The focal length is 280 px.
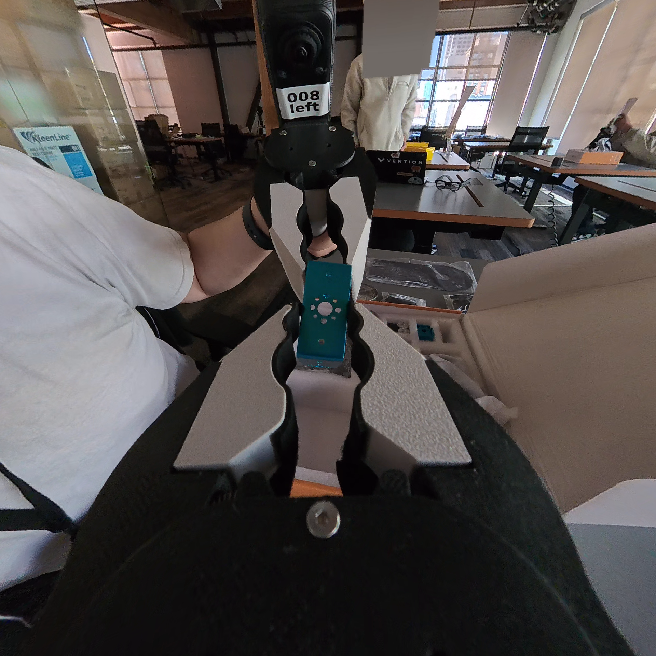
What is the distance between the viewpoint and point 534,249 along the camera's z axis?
2.81 m

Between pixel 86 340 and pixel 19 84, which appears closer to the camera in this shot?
pixel 86 340

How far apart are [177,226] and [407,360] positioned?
4.13 metres

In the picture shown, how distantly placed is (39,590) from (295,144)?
0.51 m

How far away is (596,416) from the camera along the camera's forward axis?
28.0cm

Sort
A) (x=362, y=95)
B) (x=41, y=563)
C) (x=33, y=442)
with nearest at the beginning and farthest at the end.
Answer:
(x=33, y=442) < (x=41, y=563) < (x=362, y=95)

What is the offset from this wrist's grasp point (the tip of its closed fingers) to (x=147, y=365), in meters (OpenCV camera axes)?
(-0.247, 0.064, 0.226)

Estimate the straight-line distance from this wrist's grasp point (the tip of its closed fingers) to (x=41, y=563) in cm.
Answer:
41.3

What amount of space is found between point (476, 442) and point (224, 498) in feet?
0.20

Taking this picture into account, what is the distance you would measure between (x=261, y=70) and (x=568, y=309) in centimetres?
277.8

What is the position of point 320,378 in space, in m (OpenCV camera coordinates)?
(-0.010, 0.069, 0.379)

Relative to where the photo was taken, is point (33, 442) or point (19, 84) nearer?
point (33, 442)

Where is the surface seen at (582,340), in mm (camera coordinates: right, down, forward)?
(328, 16, 355)

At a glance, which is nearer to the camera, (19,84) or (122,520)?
(122,520)

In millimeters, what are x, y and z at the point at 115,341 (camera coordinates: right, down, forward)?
(-260, 16, 337)

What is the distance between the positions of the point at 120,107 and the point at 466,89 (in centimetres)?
320.4

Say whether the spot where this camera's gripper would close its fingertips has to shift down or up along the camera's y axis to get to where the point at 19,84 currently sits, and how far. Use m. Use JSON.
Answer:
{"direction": "up", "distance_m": 1.480}

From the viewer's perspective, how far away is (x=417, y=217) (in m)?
1.15

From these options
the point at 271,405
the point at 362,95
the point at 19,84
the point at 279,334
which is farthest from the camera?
the point at 19,84

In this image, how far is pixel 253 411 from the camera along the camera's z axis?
76 millimetres

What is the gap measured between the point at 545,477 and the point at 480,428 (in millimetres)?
271

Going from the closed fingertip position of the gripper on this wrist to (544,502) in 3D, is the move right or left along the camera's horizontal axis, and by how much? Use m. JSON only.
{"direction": "right", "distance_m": 0.046}

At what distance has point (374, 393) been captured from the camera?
81 millimetres

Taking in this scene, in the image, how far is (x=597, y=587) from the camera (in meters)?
0.26

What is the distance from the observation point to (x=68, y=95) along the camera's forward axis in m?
1.94

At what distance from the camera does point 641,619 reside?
0.24m

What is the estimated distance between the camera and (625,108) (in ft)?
12.26
